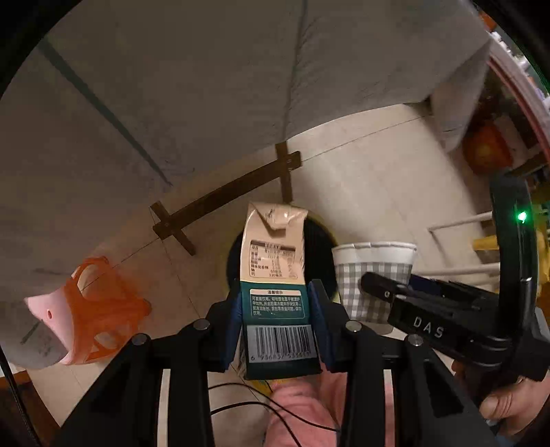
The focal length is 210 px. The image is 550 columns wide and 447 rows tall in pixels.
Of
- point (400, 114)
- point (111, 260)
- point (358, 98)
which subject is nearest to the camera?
point (358, 98)

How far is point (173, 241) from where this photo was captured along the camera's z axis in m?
0.604

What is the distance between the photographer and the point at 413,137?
2.624 ft

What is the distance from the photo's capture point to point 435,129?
853mm

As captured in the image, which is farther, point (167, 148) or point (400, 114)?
point (400, 114)

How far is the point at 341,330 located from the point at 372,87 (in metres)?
0.192

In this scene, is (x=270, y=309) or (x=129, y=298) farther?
(x=129, y=298)

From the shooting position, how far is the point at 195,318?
0.568 meters

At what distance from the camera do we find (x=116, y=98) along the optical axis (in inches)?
2.07

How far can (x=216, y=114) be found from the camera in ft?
0.333

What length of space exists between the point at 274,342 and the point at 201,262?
0.560 m

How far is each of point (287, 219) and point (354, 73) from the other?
0.399 feet

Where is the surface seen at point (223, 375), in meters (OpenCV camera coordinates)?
(-0.157, 0.442, 0.536)

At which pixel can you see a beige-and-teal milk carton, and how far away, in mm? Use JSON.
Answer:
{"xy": [275, 272], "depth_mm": 105}

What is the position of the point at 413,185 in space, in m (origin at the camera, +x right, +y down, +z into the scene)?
(0.584, -0.199, 0.736)

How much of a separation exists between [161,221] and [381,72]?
0.500 metres

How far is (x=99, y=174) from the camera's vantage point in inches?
3.22

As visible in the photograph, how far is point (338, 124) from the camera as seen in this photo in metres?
0.752
